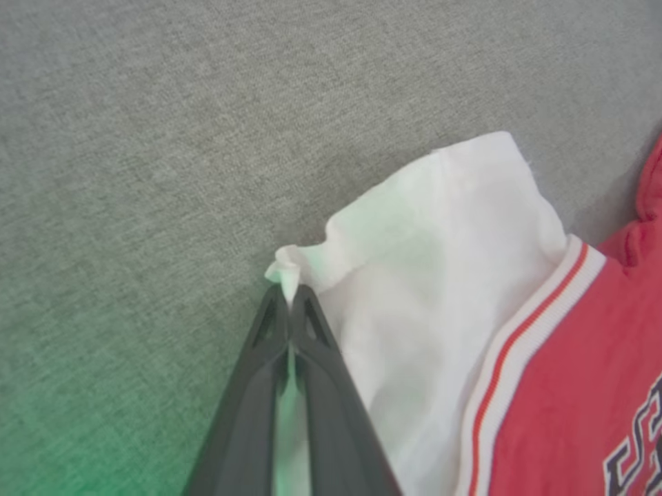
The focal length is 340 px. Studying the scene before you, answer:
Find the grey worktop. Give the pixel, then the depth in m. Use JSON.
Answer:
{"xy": [61, 173], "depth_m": 0.089}

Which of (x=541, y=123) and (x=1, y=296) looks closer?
(x=1, y=296)

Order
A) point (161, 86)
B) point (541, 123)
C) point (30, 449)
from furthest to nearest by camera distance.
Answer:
point (541, 123) > point (161, 86) > point (30, 449)

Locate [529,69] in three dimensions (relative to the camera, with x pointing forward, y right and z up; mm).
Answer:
(181, 103, 93)

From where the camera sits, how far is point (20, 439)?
77 millimetres

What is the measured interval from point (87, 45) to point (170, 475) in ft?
0.441

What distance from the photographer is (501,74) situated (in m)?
0.171

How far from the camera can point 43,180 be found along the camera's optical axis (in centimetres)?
8.7

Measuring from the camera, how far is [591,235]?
17.9 cm

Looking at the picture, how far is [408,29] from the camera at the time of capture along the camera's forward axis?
0.500ft

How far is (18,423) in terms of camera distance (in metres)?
0.077

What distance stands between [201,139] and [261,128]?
2.1 cm

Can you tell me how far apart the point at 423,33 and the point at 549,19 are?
0.343 ft

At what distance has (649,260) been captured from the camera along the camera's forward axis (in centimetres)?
18.1

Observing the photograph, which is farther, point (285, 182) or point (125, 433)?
point (285, 182)

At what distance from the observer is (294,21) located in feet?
0.425

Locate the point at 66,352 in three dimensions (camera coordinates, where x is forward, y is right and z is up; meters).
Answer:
(0.083, -0.071, -0.028)
